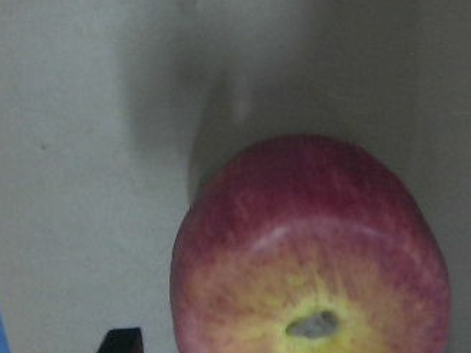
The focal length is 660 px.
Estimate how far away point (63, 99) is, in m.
0.197
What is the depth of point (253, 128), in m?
0.205
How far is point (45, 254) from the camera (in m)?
0.212
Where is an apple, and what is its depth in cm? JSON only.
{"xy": [310, 284], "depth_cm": 15.6}
